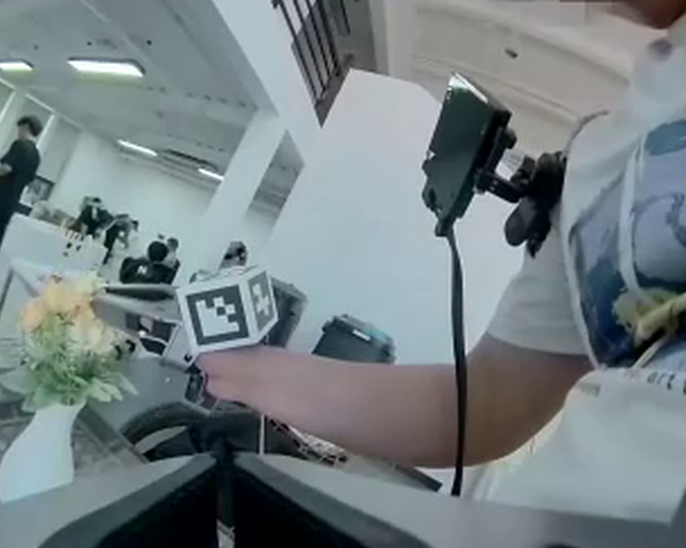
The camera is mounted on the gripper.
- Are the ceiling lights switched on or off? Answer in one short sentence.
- The ceiling lights are switched on.
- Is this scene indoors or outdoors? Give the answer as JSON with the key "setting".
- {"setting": "indoors"}
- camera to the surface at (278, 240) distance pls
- roughly 3.47 meters
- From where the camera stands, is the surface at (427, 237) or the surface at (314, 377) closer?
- the surface at (314, 377)
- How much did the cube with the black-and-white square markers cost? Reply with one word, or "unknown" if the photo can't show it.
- Unknown
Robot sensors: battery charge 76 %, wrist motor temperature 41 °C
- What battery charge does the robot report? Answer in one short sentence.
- The battery charge is 76 %.
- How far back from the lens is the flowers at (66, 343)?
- roughly 0.28 meters
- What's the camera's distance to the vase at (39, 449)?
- roughly 0.27 meters
